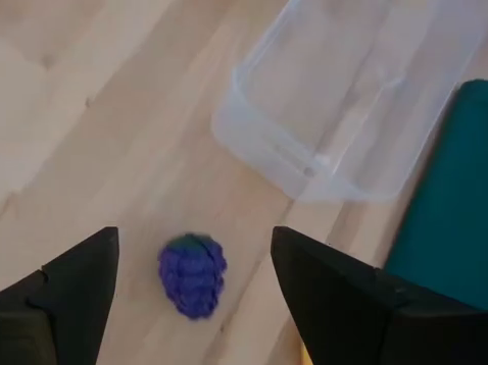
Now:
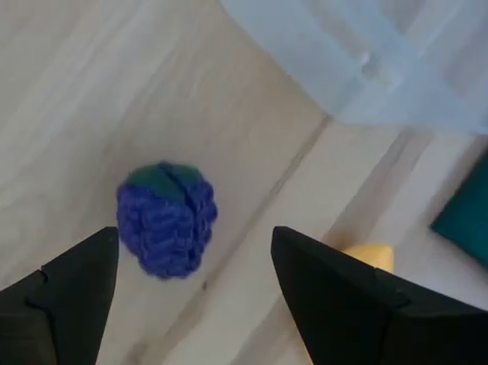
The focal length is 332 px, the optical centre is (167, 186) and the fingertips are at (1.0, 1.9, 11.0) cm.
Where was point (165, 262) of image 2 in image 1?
[194, 301]
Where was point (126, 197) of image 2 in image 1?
[166, 255]
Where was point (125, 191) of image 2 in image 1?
[165, 251]
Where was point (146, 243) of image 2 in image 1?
[182, 285]
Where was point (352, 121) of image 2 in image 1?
[308, 200]
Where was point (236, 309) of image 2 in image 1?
[247, 348]
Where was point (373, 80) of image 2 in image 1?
[312, 178]
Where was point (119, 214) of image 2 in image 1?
[162, 268]
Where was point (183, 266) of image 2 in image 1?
[207, 304]
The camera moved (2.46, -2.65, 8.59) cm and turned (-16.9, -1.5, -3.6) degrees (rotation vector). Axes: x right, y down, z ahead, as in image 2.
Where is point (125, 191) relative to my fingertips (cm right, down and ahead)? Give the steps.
Match in image 1: (165, 251)
Lens distortion: small
Without the rotation = (165, 251) rotated by (16.9, 1.5, 3.6) degrees = (173, 152)
Disparity in x = 173 - 125 = 48 px
Pixels from centre = 173 - 167 = 6 px
Depth = (focal length * move right - pixels from centre * move ahead) / disparity = (332 * 2.46 - 6 * 8.59) / 48 = (816.72 - 51.54) / 48 = 765.18 / 48 = 15.9 cm
Right of the camera = (x - centre x) * depth / focal length = (125 - 167) * 15.9 / 332 = -2.0 cm
Down from the camera = (y - centre y) * depth / focal length = (191 - 186) * 15.9 / 332 = 0.2 cm
Offset = (right, down, depth) - fingertips = (-2.0, 0.2, 15.9) - (1.0, 1.9, 11.0) = (-3.0, -1.7, 4.9) cm
Between the fingers? no
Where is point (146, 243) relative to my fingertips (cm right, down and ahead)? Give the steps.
Match in image 1: (182, 285)
Lens distortion: small
Without the rotation = (182, 285) rotated by (16.9, 1.5, 3.6) degrees = (187, 185)
Disparity in y = 185 - 243 = -58 px
Pixels from centre = 185 - 186 = -1 px
Depth = (focal length * move down - pixels from centre * move ahead) / disparity = (332 * (-2.65) - (-1) * 8.59) / (-58) = (-879.8 - (-8.59)) / (-58) = -871.21 / (-58) = 15.0 cm
Right of the camera = (x - centre x) * depth / focal length = (146 - 167) * 15.0 / 332 = -0.9 cm
Down from the camera = (y - centre y) * depth / focal length = (243 - 186) * 15.0 / 332 = 2.6 cm
Offset = (right, down, depth) - fingertips = (-0.9, 2.6, 15.0) - (1.0, 1.9, 11.0) = (-1.9, 0.7, 4.0) cm
Between the fingers? no
